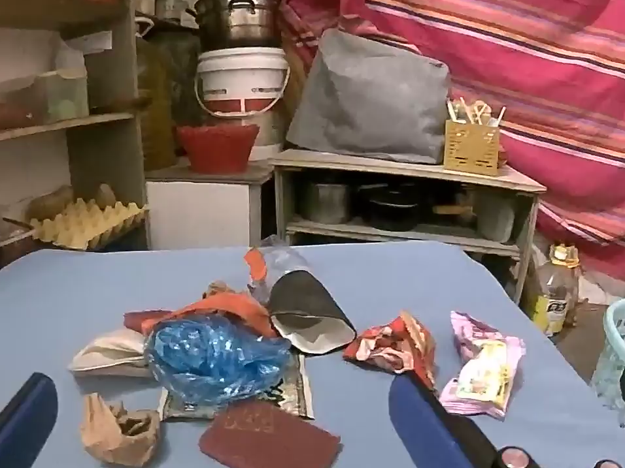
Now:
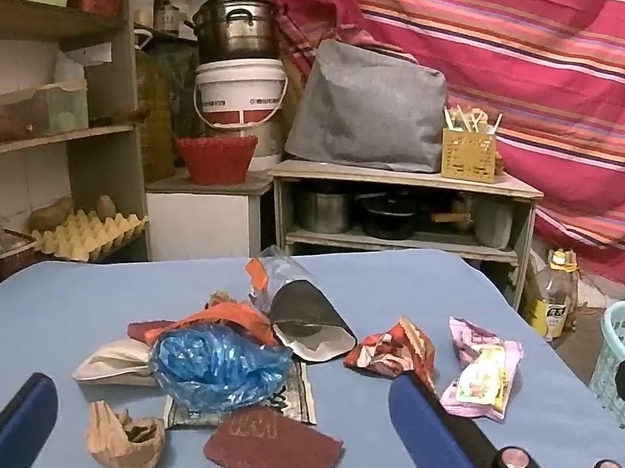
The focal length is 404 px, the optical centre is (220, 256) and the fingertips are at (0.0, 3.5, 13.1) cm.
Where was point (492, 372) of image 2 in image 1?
[493, 368]
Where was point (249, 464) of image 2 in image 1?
[245, 459]
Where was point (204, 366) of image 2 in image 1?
[200, 358]
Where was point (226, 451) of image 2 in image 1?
[222, 445]
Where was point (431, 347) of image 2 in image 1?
[432, 342]
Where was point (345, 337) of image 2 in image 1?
[344, 330]
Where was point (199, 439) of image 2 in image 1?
[195, 432]
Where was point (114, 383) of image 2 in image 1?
[108, 374]
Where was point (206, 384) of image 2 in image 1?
[202, 376]
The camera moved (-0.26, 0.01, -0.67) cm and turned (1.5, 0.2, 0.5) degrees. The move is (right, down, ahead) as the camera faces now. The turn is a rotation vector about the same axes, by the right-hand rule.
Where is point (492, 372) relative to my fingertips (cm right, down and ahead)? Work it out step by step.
Match in image 1: (493, 368)
Lens distortion: too large to triangulate
Estimated depth ≈ 26.1 cm
Right of the camera ≈ 21.9 cm
Down from the camera ≈ 9.4 cm
Offset = (right, down, depth) − fingertips = (21.9, 9.4, 26.1) − (0.0, 3.5, 13.1) = (21.9, 5.9, 13.0) cm
Between the fingers? no
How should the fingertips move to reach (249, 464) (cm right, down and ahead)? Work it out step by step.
Match in image 1: (245, 459)
Lens distortion: too large to triangulate
Estimated depth ≈ 24.0 cm
Right of the camera ≈ 1.9 cm
Down from the camera ≈ 13.7 cm
Offset = (right, down, depth) − fingertips = (1.9, 13.7, 24.0) − (0.0, 3.5, 13.1) = (1.9, 10.2, 10.9) cm
Between the fingers? no
